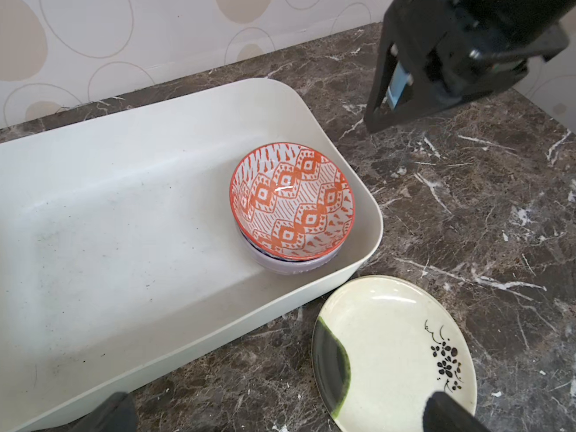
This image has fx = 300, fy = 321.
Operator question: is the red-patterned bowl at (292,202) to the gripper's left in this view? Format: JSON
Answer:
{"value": false}
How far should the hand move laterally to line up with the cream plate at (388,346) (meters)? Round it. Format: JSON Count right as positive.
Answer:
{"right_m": 0.11}
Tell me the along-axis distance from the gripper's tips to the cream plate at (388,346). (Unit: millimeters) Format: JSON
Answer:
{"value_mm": 153}
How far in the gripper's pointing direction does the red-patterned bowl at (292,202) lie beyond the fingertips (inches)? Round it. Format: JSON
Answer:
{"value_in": 10}
